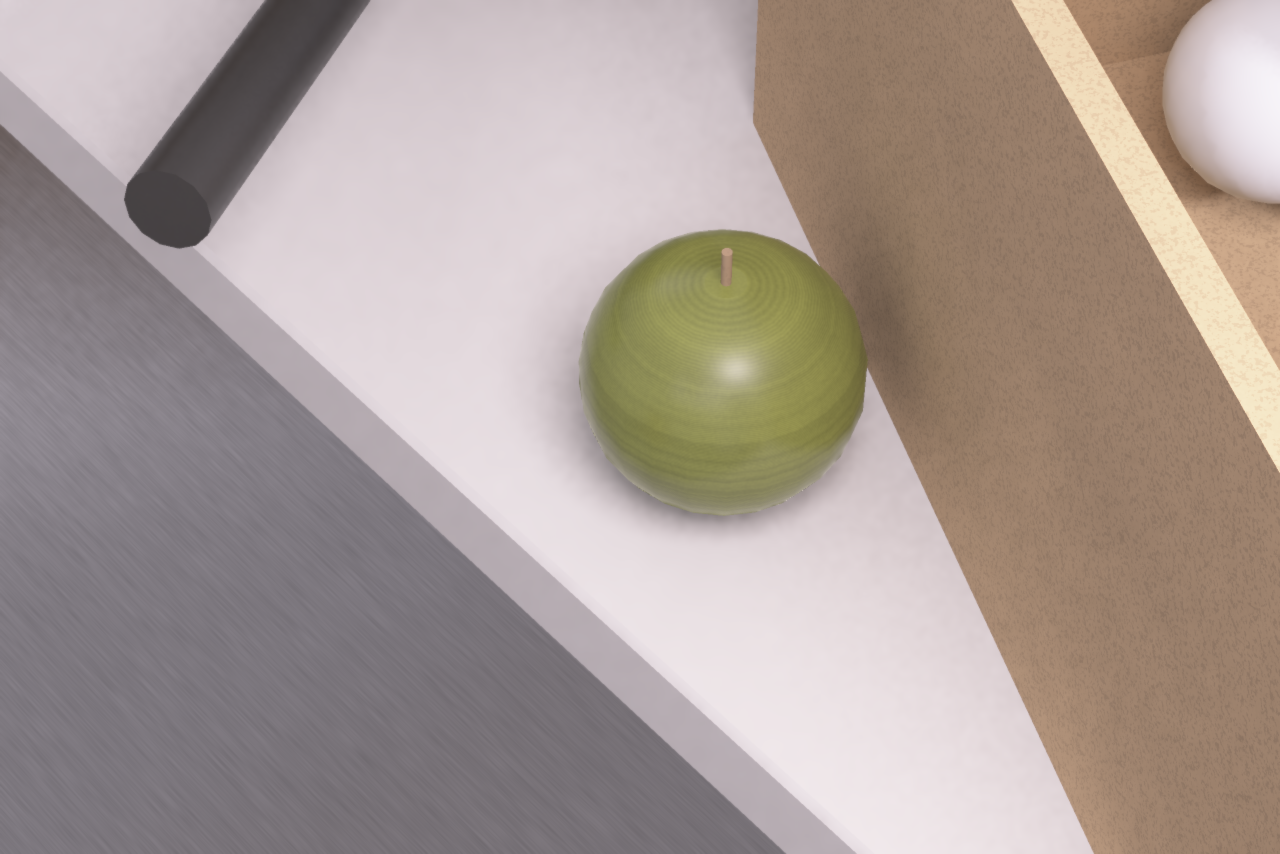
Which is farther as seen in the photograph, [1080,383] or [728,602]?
[728,602]

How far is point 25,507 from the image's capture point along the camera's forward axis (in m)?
1.652

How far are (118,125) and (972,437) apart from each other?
0.871 ft

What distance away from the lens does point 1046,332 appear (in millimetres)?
600

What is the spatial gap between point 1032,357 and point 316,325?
0.214 metres

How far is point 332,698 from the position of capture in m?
1.570

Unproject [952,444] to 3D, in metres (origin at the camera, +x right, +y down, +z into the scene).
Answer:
(0.073, 0.004, 0.682)

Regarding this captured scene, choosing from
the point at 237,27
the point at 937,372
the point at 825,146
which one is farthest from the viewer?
the point at 237,27

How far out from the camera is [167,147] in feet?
2.250

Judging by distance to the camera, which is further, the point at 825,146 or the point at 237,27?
the point at 237,27

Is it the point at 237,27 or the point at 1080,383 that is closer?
the point at 1080,383

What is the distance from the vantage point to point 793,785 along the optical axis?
66.1 centimetres

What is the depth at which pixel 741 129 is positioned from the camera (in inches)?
31.23

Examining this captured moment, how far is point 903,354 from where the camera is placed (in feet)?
2.312

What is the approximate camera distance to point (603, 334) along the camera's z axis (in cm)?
67.9

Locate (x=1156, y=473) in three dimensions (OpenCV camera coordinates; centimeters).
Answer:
(9.8, 0.9, 55.7)

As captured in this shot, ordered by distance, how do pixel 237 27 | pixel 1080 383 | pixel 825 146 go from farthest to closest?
pixel 237 27 > pixel 825 146 > pixel 1080 383

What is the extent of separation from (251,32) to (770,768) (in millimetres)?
224

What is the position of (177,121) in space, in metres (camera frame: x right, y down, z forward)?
(-0.110, -0.073, 0.697)

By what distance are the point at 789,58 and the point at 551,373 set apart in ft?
0.330

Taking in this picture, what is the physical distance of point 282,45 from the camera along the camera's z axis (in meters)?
0.722

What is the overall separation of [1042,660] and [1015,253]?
100mm

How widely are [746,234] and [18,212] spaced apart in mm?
1185
